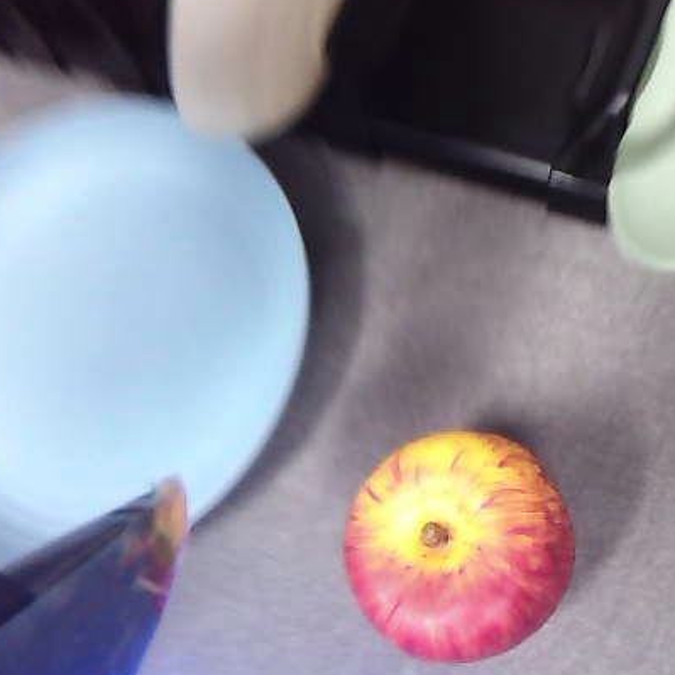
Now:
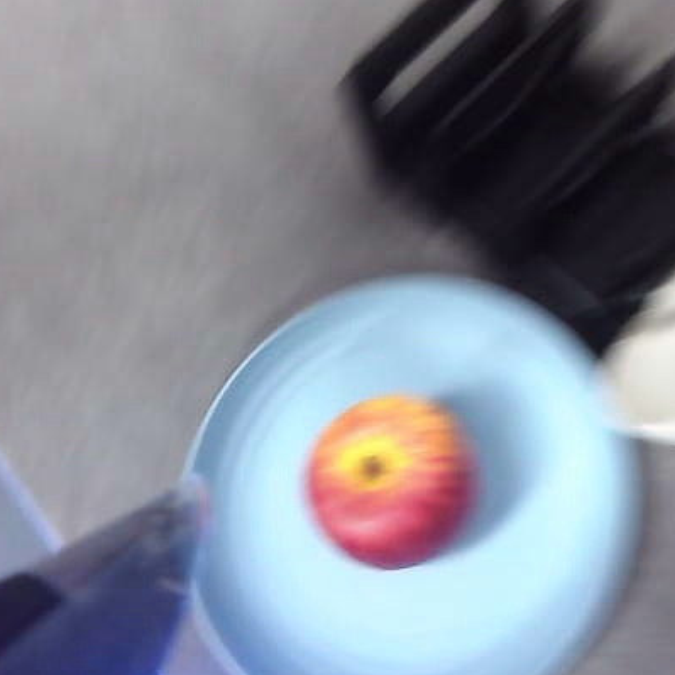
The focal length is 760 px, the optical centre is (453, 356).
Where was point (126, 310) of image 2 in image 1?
out of view
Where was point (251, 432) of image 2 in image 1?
out of view
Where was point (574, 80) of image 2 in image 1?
out of view
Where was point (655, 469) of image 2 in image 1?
[341, 216]
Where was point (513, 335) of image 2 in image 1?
[153, 139]
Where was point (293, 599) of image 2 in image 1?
[19, 484]
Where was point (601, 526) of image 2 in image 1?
[290, 286]
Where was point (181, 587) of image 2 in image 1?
on the gripper
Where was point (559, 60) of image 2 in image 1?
out of view
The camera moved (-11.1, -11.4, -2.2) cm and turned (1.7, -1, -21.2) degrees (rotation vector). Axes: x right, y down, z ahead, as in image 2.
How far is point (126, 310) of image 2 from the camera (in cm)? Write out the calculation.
In image 1: out of view, so can't triangulate
Estimated depth ≈ 40.3 cm
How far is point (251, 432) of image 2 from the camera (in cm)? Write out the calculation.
In image 1: out of view, so can't triangulate
Estimated depth ≈ 36.6 cm
